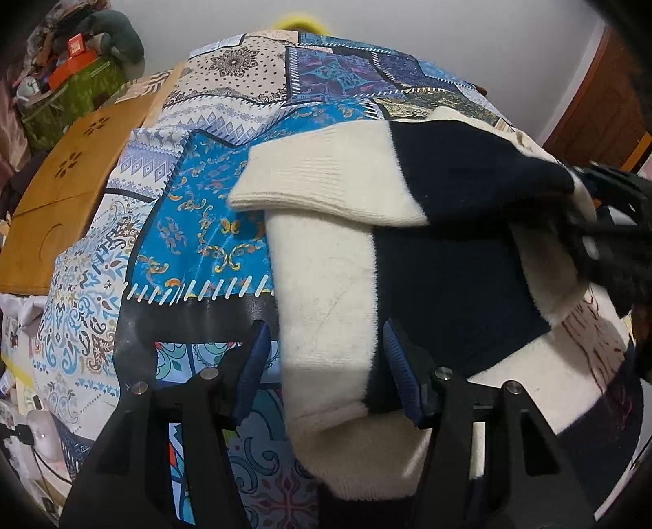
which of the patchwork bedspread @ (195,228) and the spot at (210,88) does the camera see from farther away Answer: The spot at (210,88).
